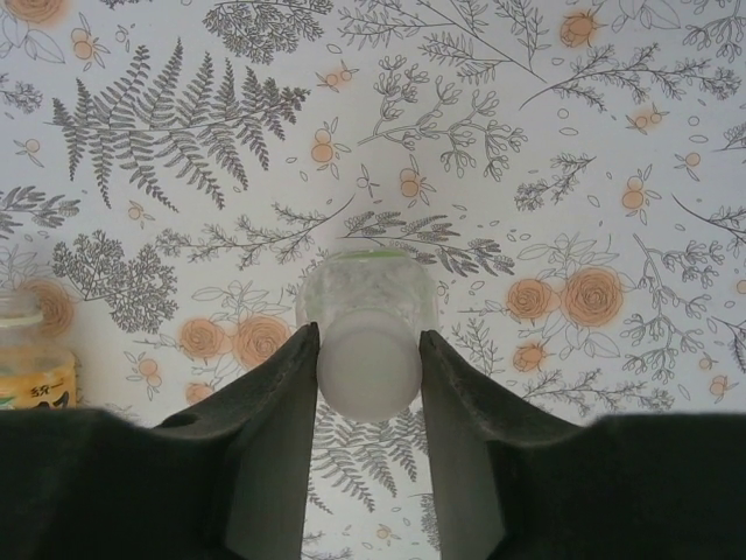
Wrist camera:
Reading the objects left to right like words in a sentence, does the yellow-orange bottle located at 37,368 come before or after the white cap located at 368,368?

Before

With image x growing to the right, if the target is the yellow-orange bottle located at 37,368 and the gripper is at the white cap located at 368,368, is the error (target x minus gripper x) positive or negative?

Negative

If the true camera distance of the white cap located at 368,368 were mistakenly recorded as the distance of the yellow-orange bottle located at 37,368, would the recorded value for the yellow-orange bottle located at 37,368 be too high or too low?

Too low

